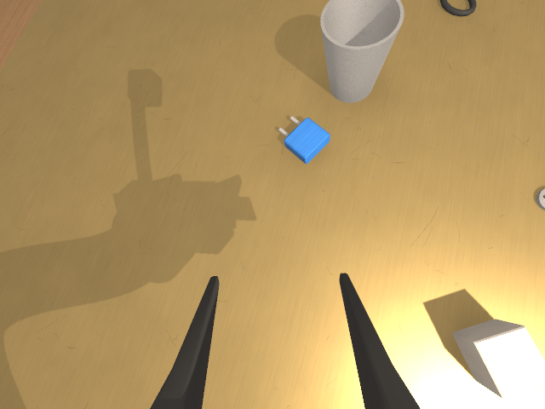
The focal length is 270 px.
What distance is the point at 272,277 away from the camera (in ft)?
0.91

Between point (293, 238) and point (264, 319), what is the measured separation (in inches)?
3.36

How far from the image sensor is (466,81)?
29.6cm

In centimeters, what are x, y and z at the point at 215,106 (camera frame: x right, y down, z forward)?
(-7.2, -12.6, 34.6)

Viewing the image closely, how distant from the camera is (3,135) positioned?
40.1 cm

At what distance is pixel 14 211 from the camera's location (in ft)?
1.18

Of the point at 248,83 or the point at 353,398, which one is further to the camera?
the point at 248,83

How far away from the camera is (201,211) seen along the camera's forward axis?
12.25 inches

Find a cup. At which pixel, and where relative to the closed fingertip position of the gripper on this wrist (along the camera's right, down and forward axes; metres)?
[358,30], offset (0.085, -0.215, 0.150)

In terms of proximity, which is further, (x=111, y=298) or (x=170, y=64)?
(x=170, y=64)

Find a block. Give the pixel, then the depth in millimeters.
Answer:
[501,357], 197 millimeters

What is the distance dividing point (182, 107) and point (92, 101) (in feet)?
0.47

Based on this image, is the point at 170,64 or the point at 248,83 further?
the point at 170,64

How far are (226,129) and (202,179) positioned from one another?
0.225 feet

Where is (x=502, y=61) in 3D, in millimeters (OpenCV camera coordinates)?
(250, -155, 294)

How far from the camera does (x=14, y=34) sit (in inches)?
60.99

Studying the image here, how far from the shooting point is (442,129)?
11.27 inches

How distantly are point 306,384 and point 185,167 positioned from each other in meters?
0.26

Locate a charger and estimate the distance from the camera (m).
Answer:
(306, 139), 0.291 m

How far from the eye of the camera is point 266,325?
0.27 meters
